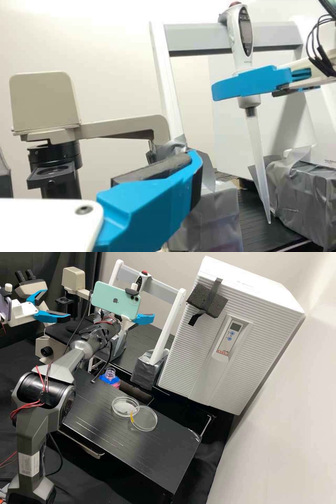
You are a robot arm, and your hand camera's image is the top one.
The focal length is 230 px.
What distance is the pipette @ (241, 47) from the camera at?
About 38.4 centimetres.
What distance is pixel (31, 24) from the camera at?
About 103.0 centimetres.
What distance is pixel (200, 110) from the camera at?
About 121.7 centimetres.
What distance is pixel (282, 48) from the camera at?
About 43.5 centimetres.
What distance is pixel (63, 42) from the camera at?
About 106.2 centimetres.
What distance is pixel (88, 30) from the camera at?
About 108.6 centimetres.
